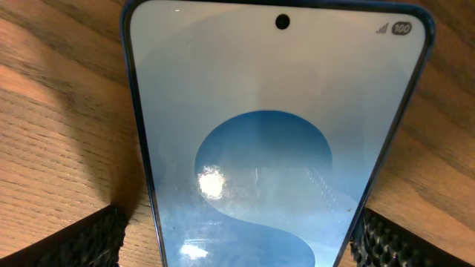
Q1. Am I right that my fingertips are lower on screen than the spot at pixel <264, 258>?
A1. no

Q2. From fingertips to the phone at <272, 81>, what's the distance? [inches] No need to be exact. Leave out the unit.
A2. 2

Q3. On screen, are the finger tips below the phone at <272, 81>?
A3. yes

